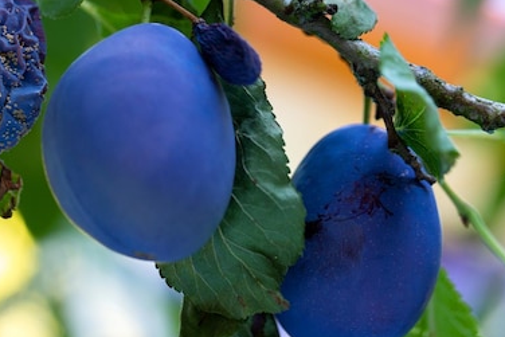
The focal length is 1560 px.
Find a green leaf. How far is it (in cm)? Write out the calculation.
Pixel: (249, 223)
Edge pixels: (230, 317), (262, 83)
Size in the image = sqrt((262 - 230)**2 + (317 - 83)**2) = 236 px
Real size ~ 4.6 cm
Distance from the camera = focal length * real size / size in the image = 1560 * 4.6 / 236 = 30.4 cm
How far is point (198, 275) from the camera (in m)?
0.307
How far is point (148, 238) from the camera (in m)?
0.276
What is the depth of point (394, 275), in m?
0.316
